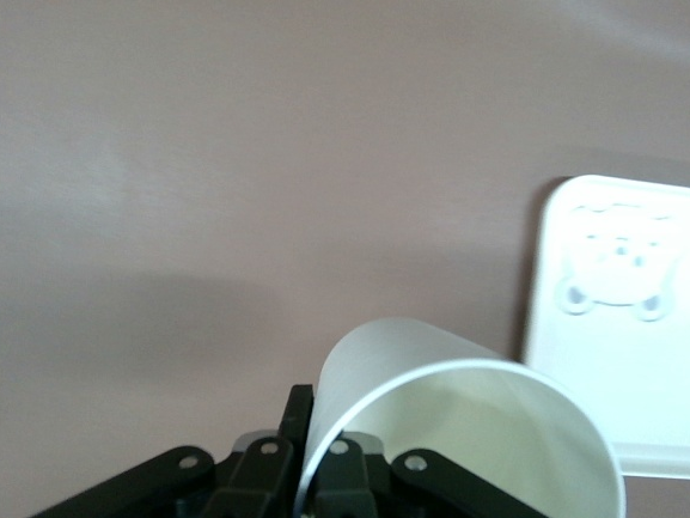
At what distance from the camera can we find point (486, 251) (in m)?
0.340

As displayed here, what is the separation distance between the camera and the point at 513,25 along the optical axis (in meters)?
0.331

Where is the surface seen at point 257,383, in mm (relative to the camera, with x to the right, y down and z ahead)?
(-62, 88, 329)

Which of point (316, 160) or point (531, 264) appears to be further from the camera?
point (531, 264)

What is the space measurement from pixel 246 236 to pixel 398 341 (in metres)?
0.171

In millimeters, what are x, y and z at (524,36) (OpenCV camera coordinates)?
(130, -162, 332)

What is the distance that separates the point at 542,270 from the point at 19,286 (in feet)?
1.199

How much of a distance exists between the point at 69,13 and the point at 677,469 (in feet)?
1.802

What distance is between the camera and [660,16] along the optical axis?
1.121ft

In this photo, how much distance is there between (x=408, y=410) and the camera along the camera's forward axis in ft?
0.619

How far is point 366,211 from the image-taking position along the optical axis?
0.329 m

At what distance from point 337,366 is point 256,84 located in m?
0.221

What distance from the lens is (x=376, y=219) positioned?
33.0 cm

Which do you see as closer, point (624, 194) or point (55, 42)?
point (55, 42)

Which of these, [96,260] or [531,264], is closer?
[96,260]

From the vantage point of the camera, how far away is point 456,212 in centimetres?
33.6

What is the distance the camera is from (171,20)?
0.307 meters

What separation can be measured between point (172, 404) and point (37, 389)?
0.298ft

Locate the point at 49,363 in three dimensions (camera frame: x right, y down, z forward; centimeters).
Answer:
(-20.2, 7.1, 31.4)

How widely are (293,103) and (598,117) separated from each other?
0.226m

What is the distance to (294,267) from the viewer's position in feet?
1.072
